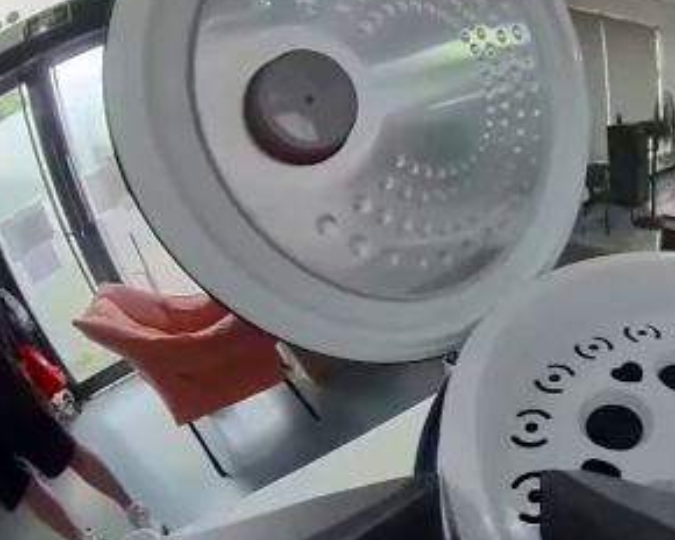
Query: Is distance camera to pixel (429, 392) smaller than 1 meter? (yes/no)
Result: no
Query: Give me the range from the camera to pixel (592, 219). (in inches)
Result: 125.0 inches
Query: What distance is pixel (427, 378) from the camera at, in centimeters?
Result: 158.8 centimeters
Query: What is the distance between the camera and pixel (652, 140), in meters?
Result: 2.760 meters
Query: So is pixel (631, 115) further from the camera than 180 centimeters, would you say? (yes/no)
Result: yes
